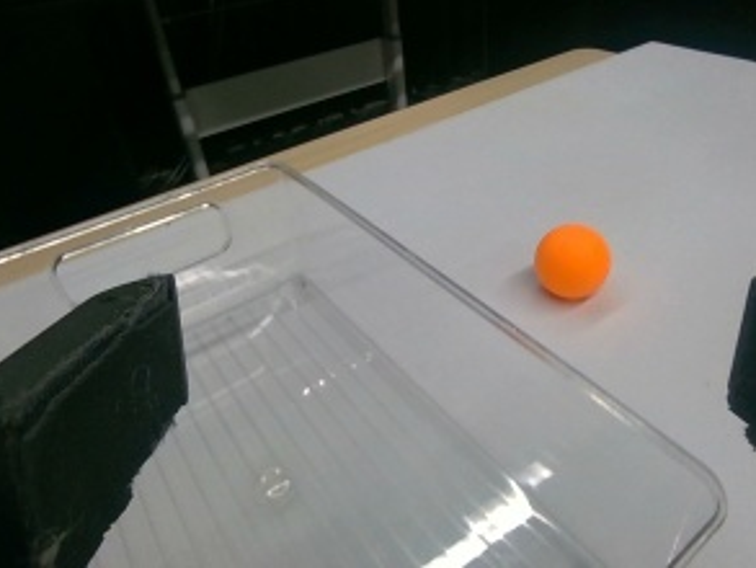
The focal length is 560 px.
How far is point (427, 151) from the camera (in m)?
0.493
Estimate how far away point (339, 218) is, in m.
0.268
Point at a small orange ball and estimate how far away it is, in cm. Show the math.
Pixel: (574, 262)
Opposite edges: (545, 287), (600, 233)
Size in the image = sqrt((600 - 545)^2 + (287 - 233)^2) = 77 px
Real size: about 4.2 cm
Distance = focal length * real size / size in the image = 560 * 4.2 / 77 = 30.5 cm
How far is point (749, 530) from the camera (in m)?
0.206
